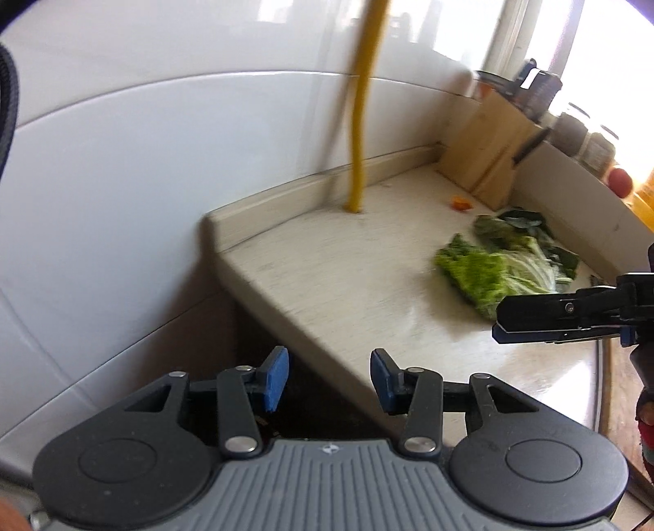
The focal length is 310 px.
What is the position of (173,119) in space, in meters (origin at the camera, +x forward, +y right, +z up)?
(0.179, -0.115, 0.119)

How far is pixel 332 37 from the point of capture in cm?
23.1

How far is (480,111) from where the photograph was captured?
1.490 ft

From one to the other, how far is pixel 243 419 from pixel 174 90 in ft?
0.704

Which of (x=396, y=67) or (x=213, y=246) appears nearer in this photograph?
(x=213, y=246)

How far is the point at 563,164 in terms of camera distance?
0.460m

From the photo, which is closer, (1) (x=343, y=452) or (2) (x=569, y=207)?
(1) (x=343, y=452)

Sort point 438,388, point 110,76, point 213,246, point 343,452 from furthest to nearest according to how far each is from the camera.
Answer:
1. point 213,246
2. point 110,76
3. point 438,388
4. point 343,452

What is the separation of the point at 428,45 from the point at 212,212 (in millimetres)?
416

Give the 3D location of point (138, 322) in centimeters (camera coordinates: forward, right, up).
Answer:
(25.9, -19.2, -4.2)

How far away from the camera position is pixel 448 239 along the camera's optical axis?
39.7cm

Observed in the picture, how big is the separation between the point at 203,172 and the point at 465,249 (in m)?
0.302

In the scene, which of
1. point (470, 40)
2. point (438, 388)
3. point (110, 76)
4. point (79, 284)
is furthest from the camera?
point (470, 40)

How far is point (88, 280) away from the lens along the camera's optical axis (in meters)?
0.190

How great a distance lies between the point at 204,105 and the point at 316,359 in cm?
22.5

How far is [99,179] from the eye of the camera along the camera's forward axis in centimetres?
15.8

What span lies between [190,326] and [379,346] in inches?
8.78

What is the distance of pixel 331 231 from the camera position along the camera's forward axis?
346 millimetres

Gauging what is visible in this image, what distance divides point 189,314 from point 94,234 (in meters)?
0.160

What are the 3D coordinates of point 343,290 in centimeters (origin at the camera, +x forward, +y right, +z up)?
(28.3, 1.2, -0.9)

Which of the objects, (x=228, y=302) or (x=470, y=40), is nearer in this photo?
(x=228, y=302)

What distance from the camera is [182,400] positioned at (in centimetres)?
7.7

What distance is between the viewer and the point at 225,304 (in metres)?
0.359
